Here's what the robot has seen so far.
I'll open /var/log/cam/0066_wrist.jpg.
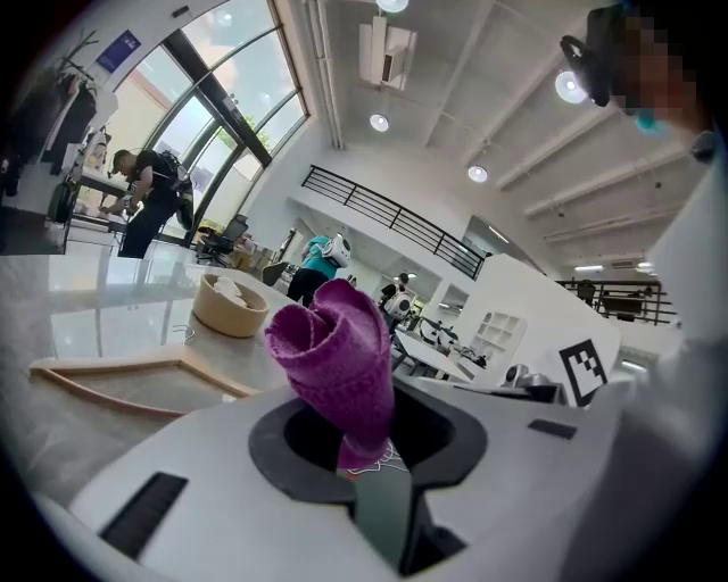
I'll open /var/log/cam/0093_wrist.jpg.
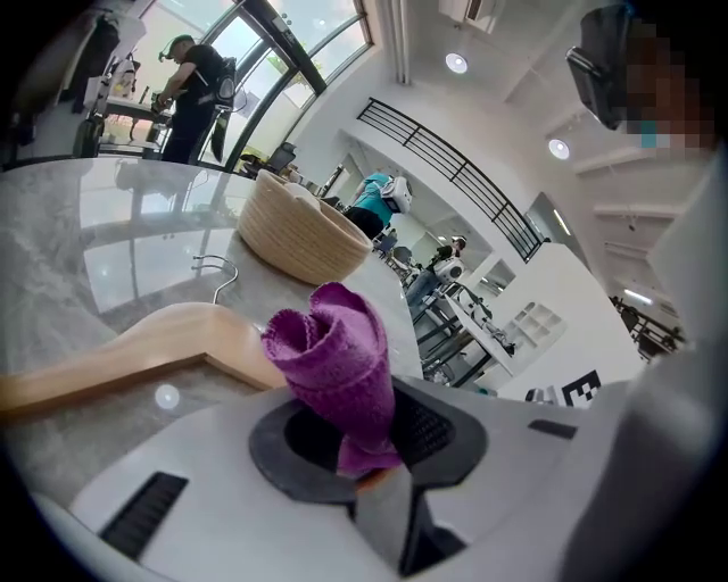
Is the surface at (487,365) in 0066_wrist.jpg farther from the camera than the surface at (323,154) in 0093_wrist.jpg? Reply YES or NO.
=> NO
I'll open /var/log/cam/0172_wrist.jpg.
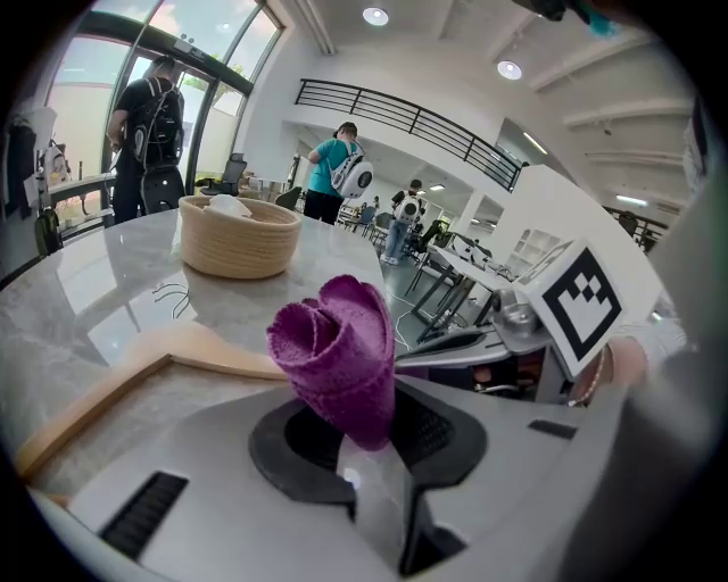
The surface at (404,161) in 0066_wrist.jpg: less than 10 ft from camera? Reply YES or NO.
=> NO
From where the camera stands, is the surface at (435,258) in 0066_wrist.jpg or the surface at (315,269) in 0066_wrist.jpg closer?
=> surface at (315,269) in 0066_wrist.jpg
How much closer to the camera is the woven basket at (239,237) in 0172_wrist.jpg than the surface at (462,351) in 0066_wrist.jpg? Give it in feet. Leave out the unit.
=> 9.4
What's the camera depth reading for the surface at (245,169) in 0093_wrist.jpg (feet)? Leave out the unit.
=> 8.0
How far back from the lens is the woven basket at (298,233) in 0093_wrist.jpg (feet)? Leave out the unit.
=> 0.6
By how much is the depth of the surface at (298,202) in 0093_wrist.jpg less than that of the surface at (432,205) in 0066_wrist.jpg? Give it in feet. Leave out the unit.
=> 15.2
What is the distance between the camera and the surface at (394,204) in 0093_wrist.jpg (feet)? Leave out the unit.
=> 5.4
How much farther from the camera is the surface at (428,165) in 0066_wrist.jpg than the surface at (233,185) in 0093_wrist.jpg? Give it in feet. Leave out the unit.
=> 14.3
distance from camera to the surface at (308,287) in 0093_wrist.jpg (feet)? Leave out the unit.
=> 0.8
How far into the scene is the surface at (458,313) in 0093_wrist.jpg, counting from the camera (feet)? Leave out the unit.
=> 4.3
